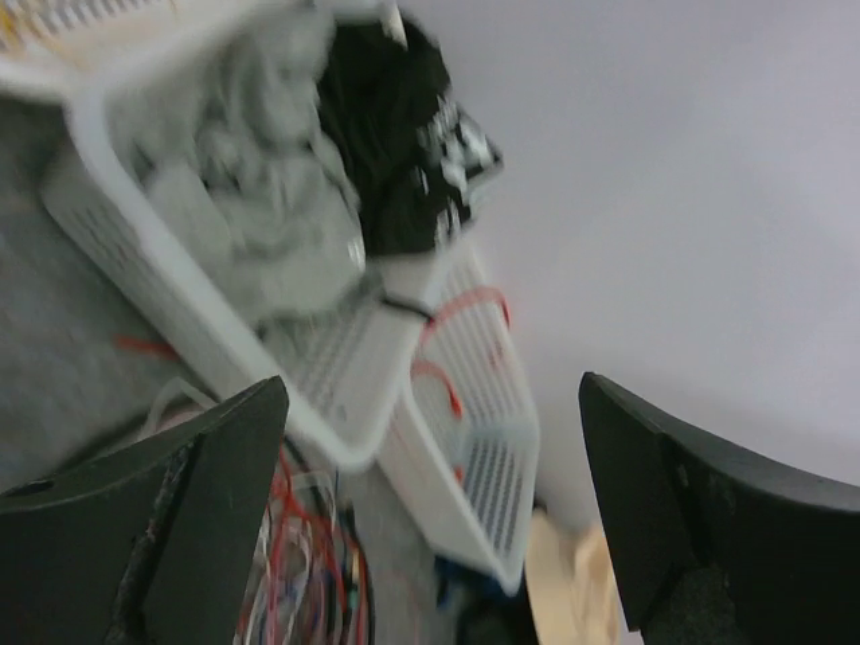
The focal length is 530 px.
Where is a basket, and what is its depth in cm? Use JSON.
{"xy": [427, 469], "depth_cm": 49.4}
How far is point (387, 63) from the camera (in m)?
0.429
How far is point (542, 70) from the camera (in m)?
0.481
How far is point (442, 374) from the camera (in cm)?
71.8
